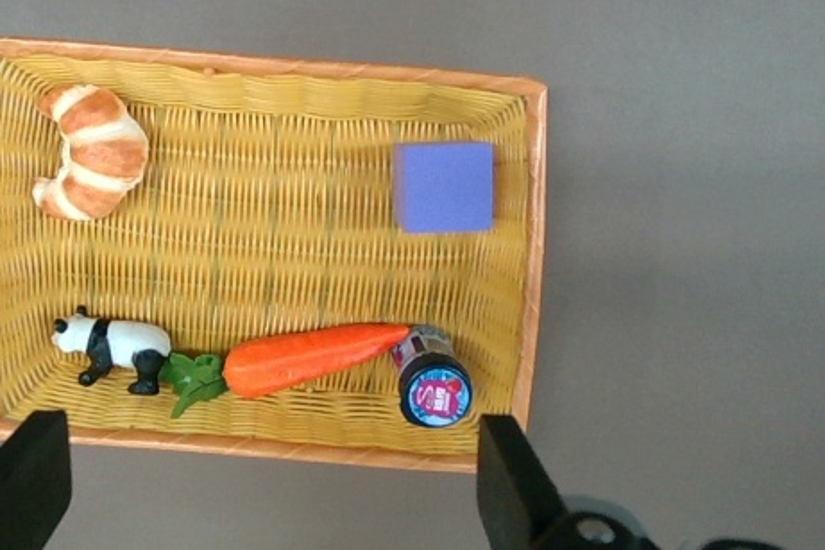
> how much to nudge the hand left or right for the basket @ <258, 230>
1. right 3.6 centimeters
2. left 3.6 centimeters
2
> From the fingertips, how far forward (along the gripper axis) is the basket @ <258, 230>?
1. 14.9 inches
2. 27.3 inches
1
